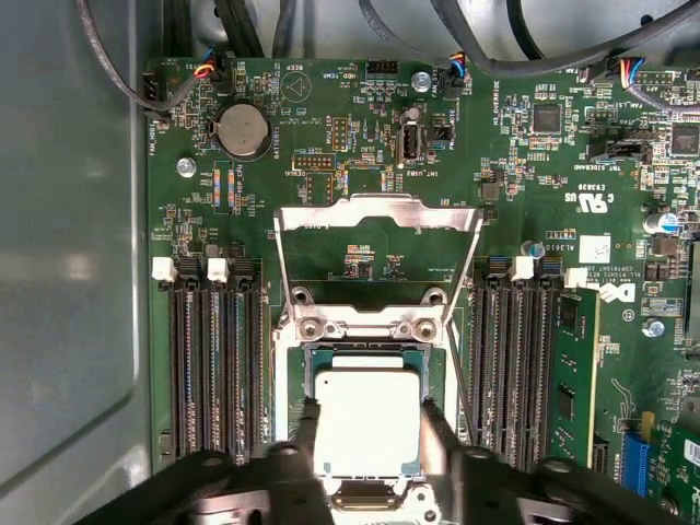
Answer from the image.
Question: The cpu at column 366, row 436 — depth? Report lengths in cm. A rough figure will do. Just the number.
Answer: 18

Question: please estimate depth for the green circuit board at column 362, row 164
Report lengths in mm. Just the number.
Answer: 179

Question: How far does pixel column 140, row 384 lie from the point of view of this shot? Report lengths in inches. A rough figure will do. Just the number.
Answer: 7

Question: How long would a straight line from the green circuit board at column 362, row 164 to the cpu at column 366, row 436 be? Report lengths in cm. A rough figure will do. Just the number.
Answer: 11

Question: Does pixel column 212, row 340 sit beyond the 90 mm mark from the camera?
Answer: Yes

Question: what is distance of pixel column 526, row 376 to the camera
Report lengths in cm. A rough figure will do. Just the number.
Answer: 18

